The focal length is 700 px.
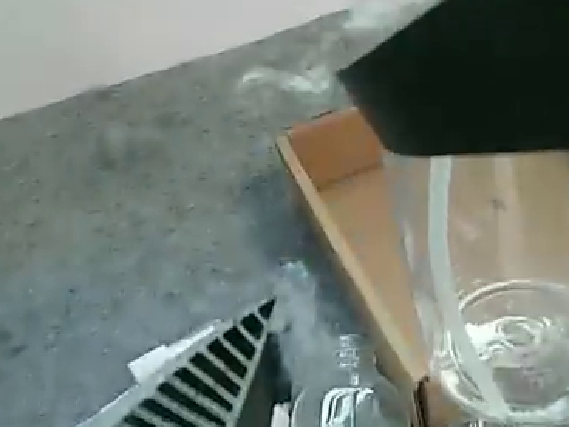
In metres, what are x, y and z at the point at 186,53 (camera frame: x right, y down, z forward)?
(-0.067, -0.109, 0.479)

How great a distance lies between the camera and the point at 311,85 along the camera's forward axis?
1.377 ft

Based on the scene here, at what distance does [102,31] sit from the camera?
18.04 inches

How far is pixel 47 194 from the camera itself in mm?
395

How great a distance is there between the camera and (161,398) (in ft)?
0.341

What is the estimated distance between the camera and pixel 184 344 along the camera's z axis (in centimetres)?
30.5

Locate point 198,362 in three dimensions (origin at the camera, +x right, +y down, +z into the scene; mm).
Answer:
(-14, 24, 115)

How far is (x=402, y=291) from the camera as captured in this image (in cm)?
29.9

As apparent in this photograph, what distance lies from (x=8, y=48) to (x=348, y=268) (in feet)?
0.956

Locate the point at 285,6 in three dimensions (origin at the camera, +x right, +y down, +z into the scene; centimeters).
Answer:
(0.1, -14.0, 47.2)

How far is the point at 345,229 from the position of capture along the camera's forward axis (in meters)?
0.330

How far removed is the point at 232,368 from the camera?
116 mm

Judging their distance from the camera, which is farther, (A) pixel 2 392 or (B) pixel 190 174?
(B) pixel 190 174

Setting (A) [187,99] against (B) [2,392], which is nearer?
(B) [2,392]

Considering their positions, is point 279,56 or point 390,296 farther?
point 279,56

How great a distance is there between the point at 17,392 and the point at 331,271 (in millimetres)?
144

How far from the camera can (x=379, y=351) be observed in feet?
0.895

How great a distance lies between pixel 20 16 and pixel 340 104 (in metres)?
0.209

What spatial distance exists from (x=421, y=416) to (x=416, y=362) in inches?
0.78

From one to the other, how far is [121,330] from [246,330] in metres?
0.207

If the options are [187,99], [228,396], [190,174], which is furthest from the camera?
[187,99]

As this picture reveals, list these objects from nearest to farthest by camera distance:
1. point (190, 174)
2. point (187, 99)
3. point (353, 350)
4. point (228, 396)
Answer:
point (228, 396) < point (353, 350) < point (190, 174) < point (187, 99)

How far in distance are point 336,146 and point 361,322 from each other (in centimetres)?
9.5
